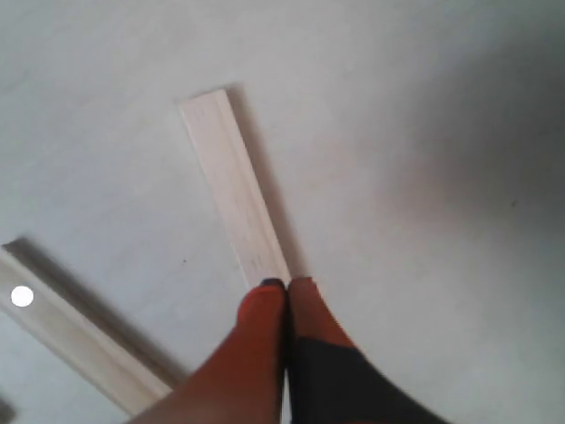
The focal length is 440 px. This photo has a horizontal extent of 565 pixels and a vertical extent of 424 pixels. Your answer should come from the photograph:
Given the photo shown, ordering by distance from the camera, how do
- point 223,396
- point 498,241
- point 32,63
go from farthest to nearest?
point 498,241 → point 32,63 → point 223,396

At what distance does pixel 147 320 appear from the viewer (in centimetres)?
17.2

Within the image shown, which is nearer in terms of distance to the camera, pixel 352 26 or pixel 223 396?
pixel 223 396

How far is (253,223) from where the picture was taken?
17.2 cm

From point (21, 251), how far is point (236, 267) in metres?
0.078

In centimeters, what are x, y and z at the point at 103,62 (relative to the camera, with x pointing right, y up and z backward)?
(-6.6, 5.5, -16.3)

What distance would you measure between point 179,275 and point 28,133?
7.5 centimetres

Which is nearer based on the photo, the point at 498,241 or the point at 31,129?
the point at 31,129

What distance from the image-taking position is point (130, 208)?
16.8 centimetres

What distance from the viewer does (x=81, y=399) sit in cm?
17.2

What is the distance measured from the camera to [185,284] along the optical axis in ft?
0.565

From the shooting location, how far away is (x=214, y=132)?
169 millimetres

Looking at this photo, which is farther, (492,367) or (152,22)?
(492,367)

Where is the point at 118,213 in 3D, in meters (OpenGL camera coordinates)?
(-0.061, -0.001, -0.168)

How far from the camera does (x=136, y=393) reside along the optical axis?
17.4 cm

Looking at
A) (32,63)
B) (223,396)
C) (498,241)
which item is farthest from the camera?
(498,241)

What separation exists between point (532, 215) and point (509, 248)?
0.017m

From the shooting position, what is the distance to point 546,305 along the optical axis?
0.188 meters

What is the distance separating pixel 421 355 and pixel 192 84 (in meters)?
0.140

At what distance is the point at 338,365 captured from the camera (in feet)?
0.256

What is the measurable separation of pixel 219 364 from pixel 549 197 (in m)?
0.164

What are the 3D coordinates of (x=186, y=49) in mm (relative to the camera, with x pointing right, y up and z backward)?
(-36, 61, -166)

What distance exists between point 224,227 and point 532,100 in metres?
0.134
